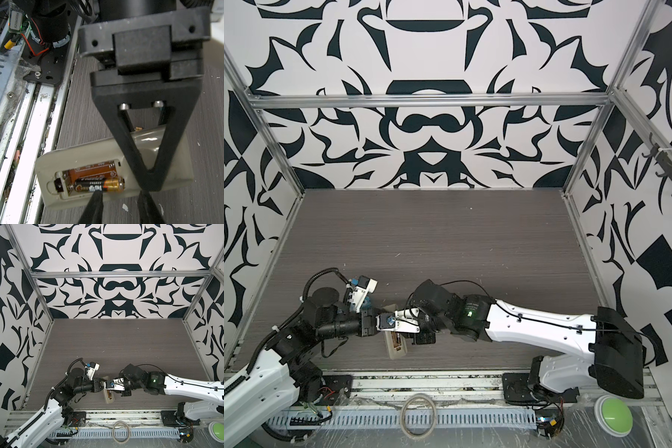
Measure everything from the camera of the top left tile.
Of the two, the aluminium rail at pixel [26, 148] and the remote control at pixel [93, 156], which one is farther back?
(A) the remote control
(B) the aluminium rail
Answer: B
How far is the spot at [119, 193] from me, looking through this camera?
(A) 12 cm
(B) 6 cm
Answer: A
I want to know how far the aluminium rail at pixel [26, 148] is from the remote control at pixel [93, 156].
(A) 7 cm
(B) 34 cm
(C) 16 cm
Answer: C
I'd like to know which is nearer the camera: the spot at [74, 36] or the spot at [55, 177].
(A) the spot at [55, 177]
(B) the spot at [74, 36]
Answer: A
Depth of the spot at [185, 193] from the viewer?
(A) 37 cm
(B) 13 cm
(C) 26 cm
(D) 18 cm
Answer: C
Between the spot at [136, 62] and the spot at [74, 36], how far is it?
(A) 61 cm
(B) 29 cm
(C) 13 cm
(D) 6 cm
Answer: B
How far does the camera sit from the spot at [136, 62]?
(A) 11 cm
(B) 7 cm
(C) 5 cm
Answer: B
